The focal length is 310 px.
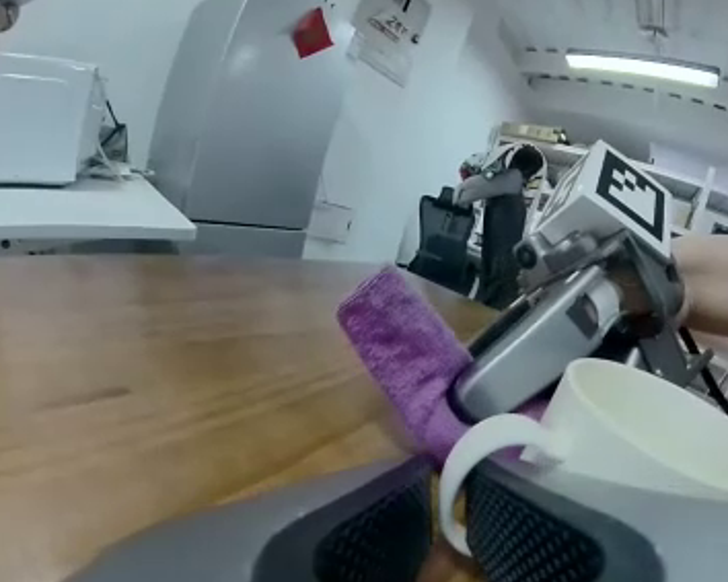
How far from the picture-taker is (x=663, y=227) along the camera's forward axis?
0.451ft

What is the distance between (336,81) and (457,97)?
154.9 centimetres

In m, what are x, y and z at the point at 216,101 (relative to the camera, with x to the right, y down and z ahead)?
(-0.486, -0.588, 0.904)

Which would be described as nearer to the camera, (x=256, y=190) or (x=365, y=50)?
(x=256, y=190)

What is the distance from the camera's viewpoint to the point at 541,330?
12.6 cm

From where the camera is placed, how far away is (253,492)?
0.450 feet

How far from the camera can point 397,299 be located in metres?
0.133

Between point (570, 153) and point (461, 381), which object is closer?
point (461, 381)

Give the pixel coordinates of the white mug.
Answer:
(652,441)

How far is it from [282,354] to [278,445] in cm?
9.9

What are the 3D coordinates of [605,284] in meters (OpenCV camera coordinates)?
(0.129, -0.005, 0.134)

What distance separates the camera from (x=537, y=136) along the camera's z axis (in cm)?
246.6

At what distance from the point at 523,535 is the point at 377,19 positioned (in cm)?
218.3

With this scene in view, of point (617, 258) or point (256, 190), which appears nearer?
point (617, 258)

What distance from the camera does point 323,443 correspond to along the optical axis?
0.585 ft

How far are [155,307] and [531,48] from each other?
12.935 feet

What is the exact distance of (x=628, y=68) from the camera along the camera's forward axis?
5.136ft

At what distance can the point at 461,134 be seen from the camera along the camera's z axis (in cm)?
243.5
